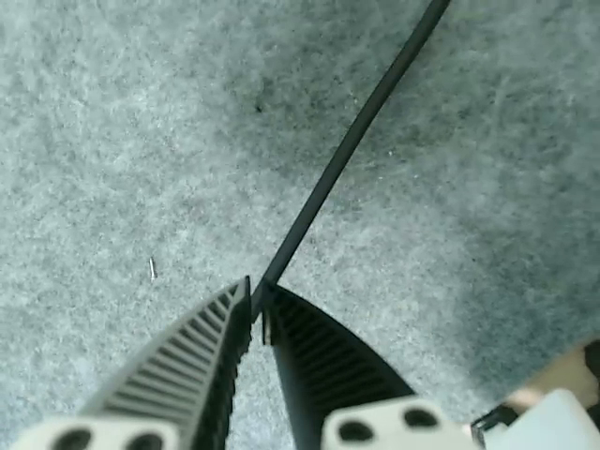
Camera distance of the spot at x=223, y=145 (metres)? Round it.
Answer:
0.15
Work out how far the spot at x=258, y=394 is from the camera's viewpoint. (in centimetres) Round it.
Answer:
18
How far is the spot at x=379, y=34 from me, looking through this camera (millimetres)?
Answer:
129
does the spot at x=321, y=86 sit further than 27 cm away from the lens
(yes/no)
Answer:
No
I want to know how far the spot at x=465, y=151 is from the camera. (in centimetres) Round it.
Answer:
14
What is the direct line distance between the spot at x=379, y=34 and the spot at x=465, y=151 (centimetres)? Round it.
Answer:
5
